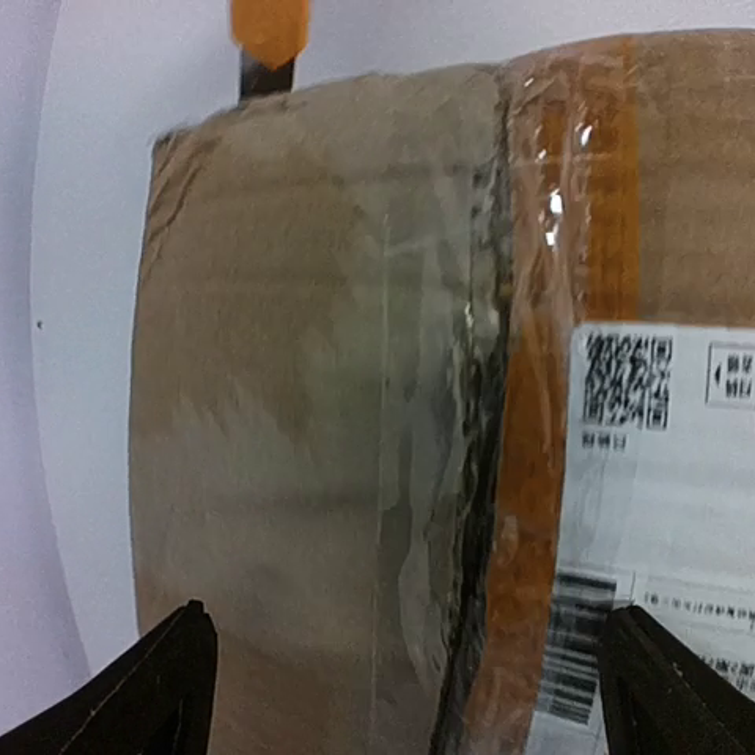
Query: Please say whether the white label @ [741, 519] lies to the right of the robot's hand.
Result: Yes
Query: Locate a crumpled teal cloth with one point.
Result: No crumpled teal cloth visible
